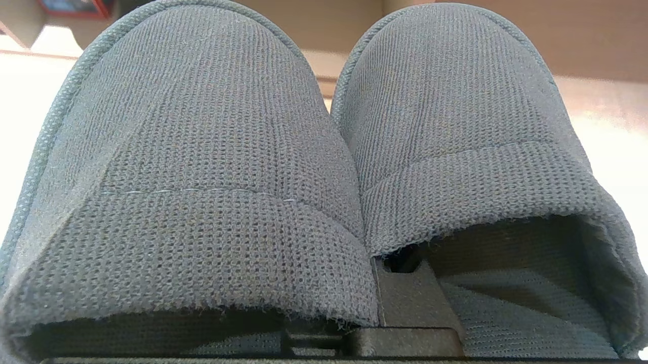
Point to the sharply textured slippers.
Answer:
[324, 167]

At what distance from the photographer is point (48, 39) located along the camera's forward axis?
0.708 m

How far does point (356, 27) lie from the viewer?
75.7 centimetres

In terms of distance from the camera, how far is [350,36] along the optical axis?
74.9 cm
